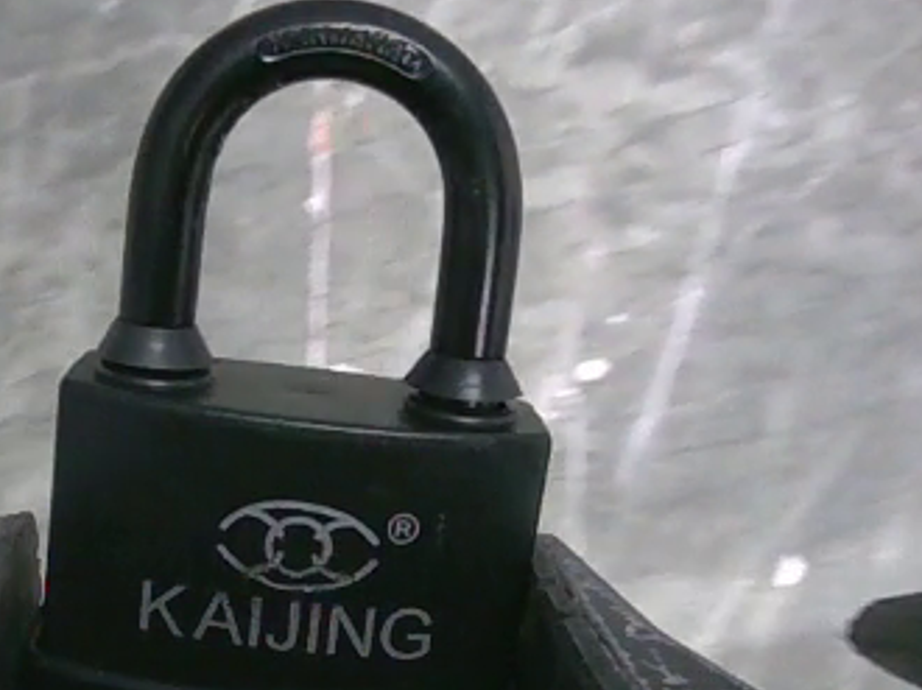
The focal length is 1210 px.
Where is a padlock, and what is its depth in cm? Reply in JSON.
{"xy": [294, 507], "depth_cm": 12.0}
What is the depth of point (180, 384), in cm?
12.6
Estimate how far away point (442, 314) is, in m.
0.130
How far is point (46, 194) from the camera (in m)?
0.229
